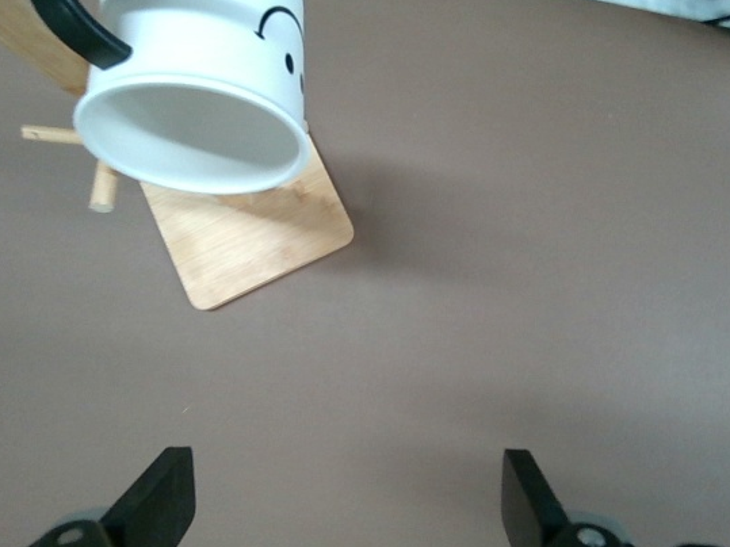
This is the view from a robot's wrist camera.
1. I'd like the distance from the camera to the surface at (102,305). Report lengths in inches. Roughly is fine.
Along the camera's viewing axis, the surface at (102,305) is 19in out.
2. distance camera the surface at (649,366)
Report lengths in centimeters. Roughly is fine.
The surface at (649,366) sits 45cm from the camera.
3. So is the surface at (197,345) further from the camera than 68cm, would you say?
Nope
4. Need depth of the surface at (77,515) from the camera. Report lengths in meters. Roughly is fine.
Along the camera's viewing axis, the surface at (77,515) is 0.47m out.
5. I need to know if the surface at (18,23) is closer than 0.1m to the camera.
Nope
